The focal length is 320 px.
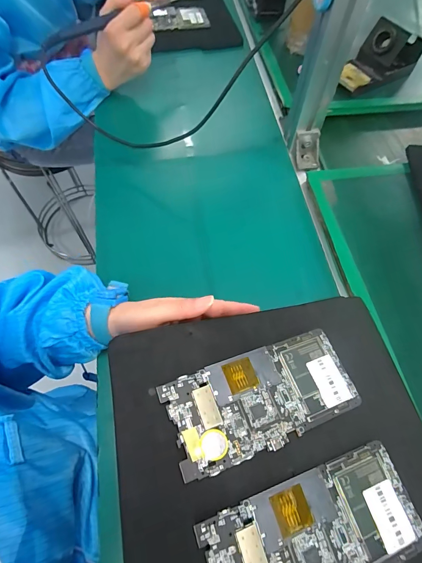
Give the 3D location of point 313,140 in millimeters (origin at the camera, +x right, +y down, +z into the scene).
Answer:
(156, -209, 477)

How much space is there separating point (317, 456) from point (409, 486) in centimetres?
7.6

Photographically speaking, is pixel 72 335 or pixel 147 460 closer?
pixel 147 460

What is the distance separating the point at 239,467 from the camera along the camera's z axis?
0.726ft

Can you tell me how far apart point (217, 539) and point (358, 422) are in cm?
14.0

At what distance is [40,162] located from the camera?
793 mm

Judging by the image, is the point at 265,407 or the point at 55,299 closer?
the point at 265,407

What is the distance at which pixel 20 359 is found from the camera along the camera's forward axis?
0.32 m

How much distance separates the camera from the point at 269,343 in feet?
0.90

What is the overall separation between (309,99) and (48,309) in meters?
0.42

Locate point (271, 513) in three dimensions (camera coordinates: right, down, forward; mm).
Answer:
(41, 159, 207)

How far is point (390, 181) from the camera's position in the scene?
455mm

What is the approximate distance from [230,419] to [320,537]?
3.81 inches

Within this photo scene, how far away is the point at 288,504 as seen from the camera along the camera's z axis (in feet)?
0.69

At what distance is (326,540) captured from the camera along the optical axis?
0.676 feet

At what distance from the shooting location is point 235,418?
0.24 meters

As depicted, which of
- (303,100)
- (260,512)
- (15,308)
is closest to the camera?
(260,512)

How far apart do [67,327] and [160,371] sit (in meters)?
0.12

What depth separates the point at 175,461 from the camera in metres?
0.22

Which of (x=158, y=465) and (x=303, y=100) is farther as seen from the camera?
(x=303, y=100)

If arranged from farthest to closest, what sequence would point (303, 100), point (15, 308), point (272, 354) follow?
point (303, 100) > point (15, 308) > point (272, 354)

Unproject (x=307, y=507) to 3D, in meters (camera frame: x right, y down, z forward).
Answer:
(0.068, 0.159, 0.211)

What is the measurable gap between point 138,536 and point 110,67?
594 mm
